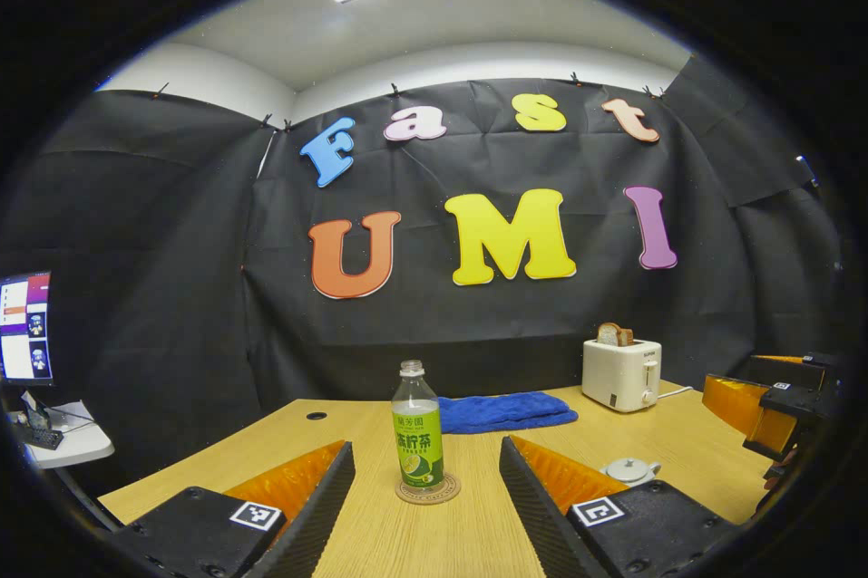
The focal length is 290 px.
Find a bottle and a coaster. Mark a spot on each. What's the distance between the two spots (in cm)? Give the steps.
Bottle: pixel (413, 401), depth ≈ 35.2 cm
Coaster: pixel (445, 489), depth ≈ 34.9 cm
Gap across the image ≈ 16.2 cm
Depth gap = 35.2 - 34.9 = 0.3 cm
Distance = √(gap across the image² + depth gap²) = √(16.2² + 0.3²) = 16.2 cm
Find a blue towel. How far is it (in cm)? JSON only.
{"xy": [473, 415], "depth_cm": 61.9}
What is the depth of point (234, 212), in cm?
85.6
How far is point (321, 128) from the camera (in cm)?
93.7
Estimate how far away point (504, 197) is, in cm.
79.4
